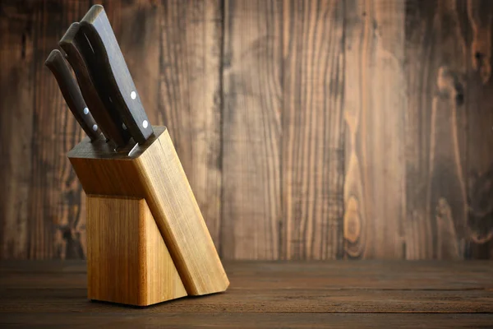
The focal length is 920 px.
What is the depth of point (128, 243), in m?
1.135
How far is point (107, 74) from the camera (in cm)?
104.8
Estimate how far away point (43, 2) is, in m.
1.519
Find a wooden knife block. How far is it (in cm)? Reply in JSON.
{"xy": [144, 224], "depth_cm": 112.3}
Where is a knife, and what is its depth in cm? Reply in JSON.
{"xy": [115, 72], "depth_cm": 105.3}
